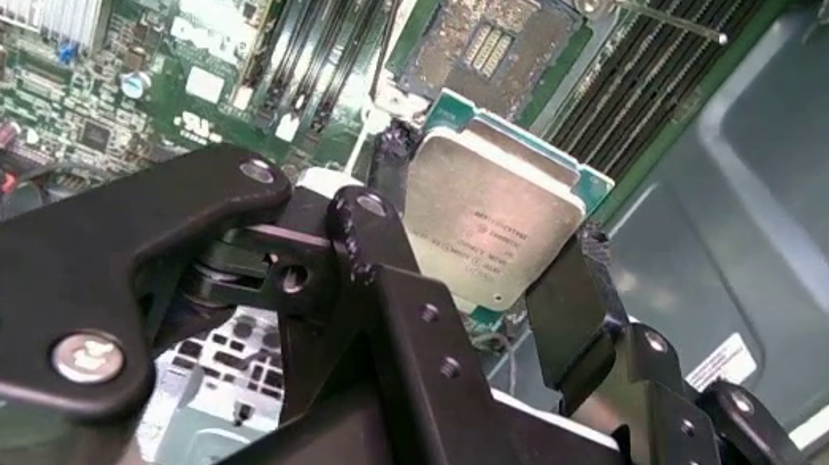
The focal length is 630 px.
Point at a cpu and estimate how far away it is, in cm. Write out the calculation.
Location: (491, 208)
Edge pixels: (406, 166), (557, 253)
Size in the image = sqrt((557 - 406)^2 + (253 - 166)^2) = 174 px
Real size: about 4.2 cm
Depth = focal length * real size / size in the image = 630 * 4.2 / 174 = 15.2 cm
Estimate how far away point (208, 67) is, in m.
0.254
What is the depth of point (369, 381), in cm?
8.3
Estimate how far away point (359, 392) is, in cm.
8.0
